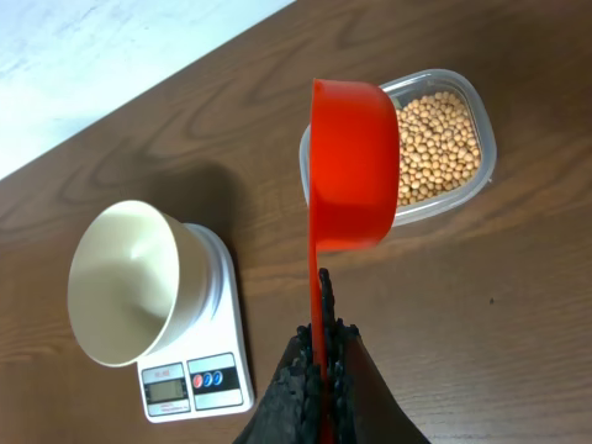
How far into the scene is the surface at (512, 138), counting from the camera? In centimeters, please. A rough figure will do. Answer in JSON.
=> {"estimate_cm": 35}
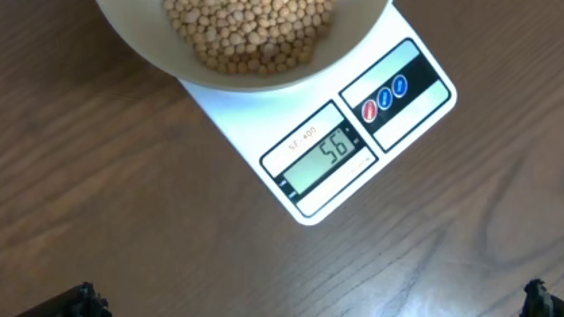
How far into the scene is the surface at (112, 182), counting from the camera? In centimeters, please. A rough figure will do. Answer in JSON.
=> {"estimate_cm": 32}
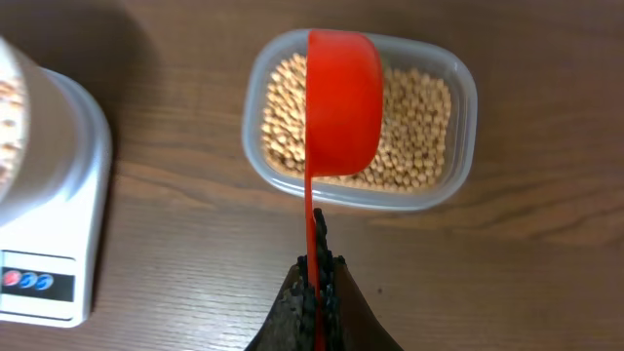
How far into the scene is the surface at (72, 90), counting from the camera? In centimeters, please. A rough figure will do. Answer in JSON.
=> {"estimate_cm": 27}
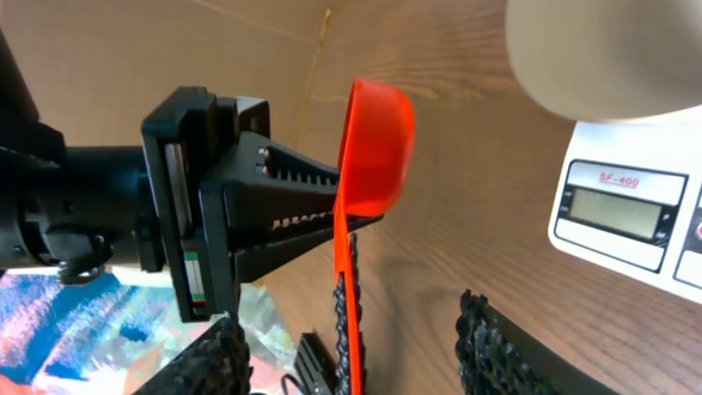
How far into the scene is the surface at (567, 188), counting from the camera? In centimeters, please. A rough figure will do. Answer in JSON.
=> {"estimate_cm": 27}
